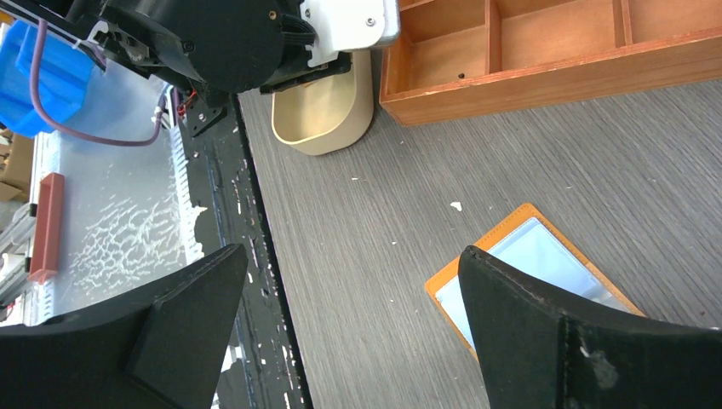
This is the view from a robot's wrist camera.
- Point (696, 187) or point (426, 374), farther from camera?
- Farther: point (426, 374)
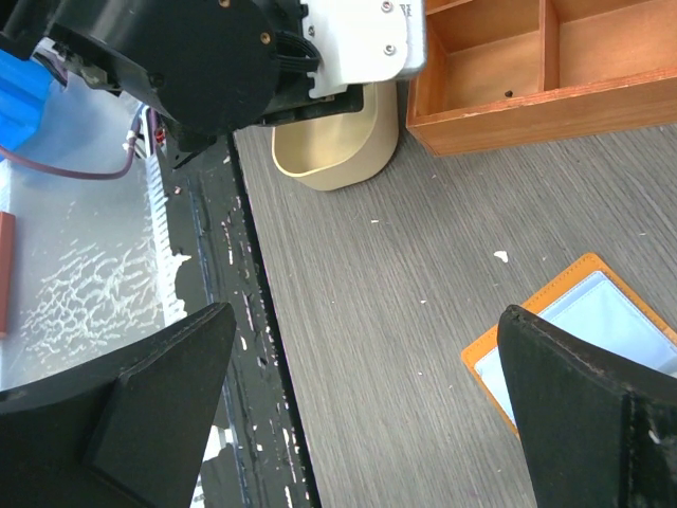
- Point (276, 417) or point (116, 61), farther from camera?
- Farther: point (276, 417)
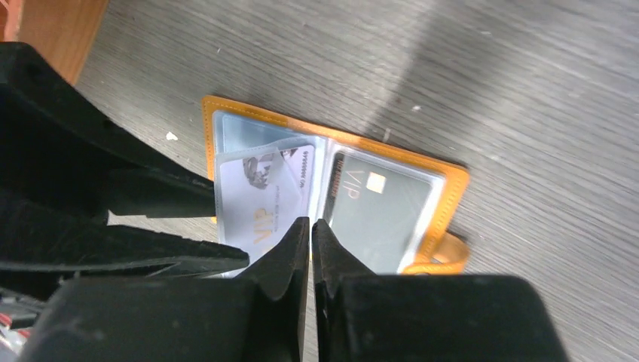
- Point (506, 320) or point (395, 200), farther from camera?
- Farther: point (395, 200)
